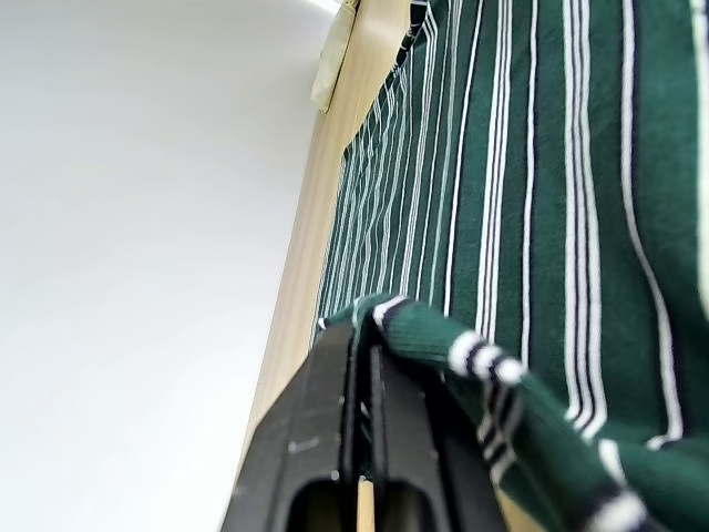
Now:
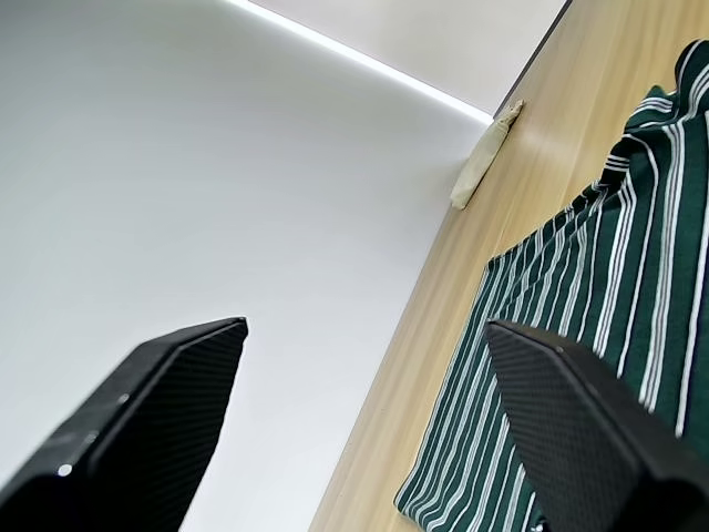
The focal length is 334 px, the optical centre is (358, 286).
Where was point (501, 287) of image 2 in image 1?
[355, 168]
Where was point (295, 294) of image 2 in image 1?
[161, 232]
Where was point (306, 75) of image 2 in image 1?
out of view
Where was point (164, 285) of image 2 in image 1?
out of view
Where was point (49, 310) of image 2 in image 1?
out of view
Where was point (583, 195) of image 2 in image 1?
[402, 47]
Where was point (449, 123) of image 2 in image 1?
[298, 16]
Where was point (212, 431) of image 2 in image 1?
on the gripper
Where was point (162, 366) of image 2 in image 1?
on the gripper
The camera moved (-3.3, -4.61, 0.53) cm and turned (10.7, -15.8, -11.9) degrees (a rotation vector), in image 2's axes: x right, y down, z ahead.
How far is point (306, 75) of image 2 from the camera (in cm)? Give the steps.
Same point in image 1: out of view, so can't triangulate
Estimated depth ≈ 87.0 cm
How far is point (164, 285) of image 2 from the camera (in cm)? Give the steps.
Same point in image 1: out of view, so can't triangulate
Estimated depth ≈ 65.2 cm
